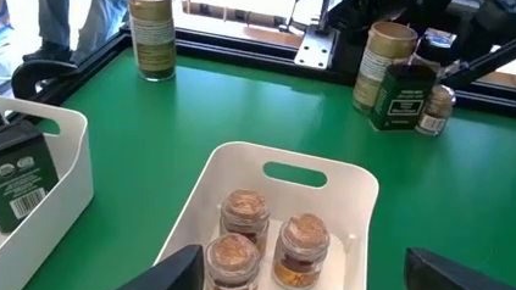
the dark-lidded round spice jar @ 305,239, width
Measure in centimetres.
Maybe 4.0 centimetres.
